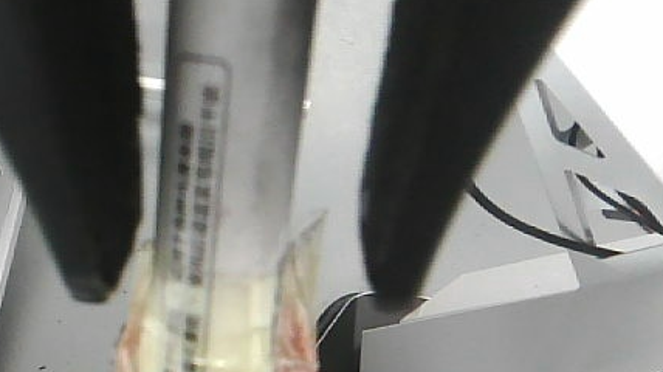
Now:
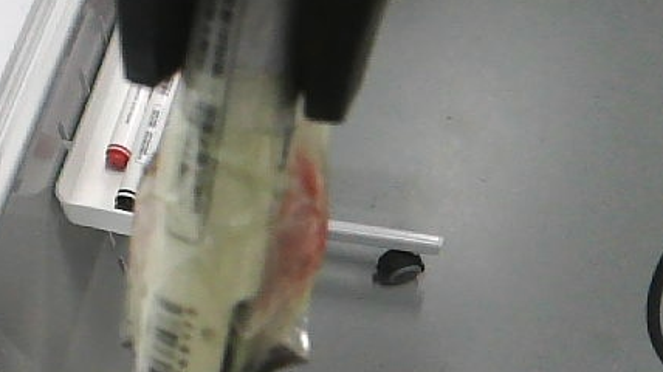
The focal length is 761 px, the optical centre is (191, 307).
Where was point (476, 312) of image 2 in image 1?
[343, 175]
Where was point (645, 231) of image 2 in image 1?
hidden
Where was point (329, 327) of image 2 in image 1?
hidden
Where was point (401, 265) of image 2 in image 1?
hidden
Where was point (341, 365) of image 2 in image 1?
hidden
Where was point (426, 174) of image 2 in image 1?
hidden
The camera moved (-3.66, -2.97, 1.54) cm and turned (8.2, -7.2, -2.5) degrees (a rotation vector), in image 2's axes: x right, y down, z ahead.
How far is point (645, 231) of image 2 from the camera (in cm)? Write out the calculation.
Same point in image 1: hidden, so can't triangulate
Depth by eye ≈ 114.2 cm
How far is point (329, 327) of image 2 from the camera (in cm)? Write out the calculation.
Same point in image 1: hidden, so can't triangulate
Depth by eye ≈ 112.7 cm
